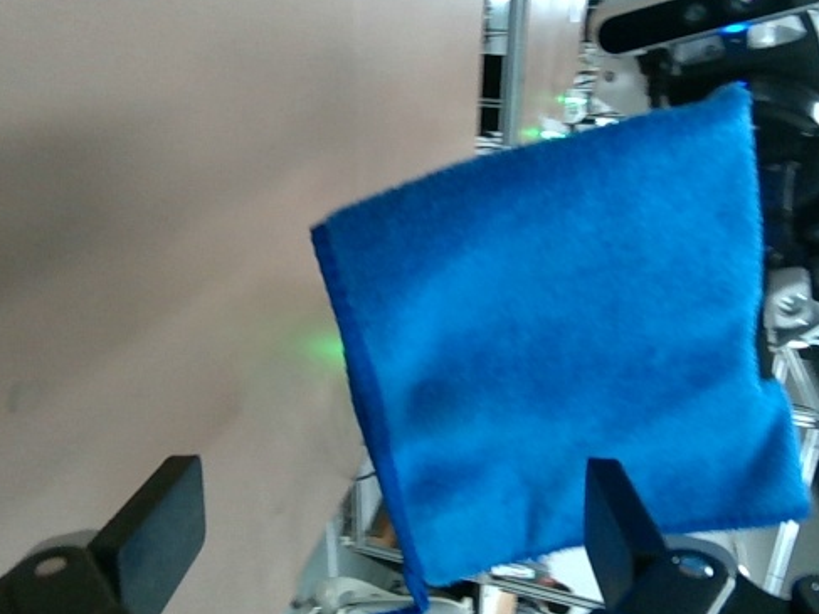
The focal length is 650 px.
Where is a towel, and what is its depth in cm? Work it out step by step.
Pixel: (544, 301)
Edges: (355, 411), (760, 302)
Size in the image = √((760 − 355)² + (411 − 302)²) = 419 px
Actual size ≈ 12.8 cm
Depth = focal length × actual size ÷ size in the image = 650 × 12.8 ÷ 419 = 19.9 cm
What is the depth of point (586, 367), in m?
0.204
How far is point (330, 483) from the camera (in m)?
0.965
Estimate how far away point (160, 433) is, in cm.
56.6
